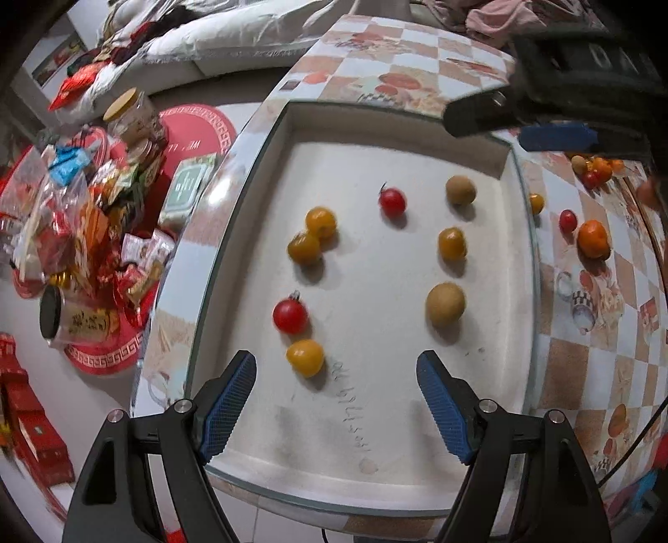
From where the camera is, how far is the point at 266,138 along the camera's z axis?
0.17 metres

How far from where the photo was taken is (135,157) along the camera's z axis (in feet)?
1.28

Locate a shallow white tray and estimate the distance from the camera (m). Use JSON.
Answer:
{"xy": [375, 425], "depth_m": 0.145}

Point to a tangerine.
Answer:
(592, 239)

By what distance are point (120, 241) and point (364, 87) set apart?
474 mm

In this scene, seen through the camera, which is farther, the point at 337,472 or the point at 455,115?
the point at 337,472

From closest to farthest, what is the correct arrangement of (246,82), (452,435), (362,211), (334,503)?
(452,435) < (334,503) < (362,211) < (246,82)

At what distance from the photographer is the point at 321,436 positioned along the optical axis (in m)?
0.14

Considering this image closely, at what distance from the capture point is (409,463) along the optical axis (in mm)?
137

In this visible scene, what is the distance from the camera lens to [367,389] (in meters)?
0.15

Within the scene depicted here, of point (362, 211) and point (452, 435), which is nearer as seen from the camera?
point (452, 435)

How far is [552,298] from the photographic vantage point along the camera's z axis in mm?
165

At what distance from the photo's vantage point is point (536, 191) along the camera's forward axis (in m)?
0.19

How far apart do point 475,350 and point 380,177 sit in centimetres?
14.9

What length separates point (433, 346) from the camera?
0.513ft

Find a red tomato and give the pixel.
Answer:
(568,221)

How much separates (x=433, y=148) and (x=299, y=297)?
0.579 feet

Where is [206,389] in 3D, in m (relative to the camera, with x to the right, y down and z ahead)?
(-0.048, 0.039, 0.081)

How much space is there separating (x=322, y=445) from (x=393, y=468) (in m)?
0.05

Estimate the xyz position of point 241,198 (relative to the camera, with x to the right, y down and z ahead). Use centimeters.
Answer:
(-6.4, -5.9, 15.9)
